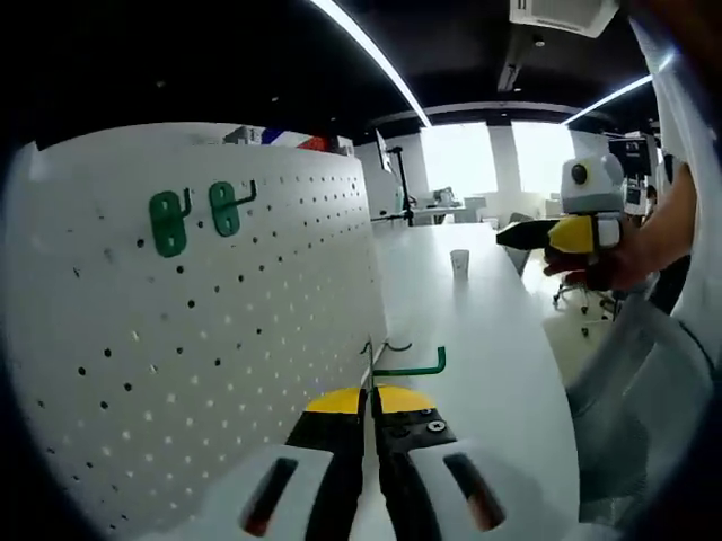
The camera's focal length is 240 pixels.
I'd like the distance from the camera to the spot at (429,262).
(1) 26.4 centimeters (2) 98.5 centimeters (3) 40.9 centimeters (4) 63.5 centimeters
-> 2
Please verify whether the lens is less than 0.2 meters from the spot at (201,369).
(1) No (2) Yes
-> 2
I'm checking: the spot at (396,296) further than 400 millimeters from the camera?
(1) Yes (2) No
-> 1
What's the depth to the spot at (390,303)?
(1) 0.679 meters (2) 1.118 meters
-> 1
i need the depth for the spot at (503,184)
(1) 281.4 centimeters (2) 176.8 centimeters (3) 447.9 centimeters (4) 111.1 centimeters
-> 3
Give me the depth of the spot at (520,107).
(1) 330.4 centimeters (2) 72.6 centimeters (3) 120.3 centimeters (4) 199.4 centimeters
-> 1
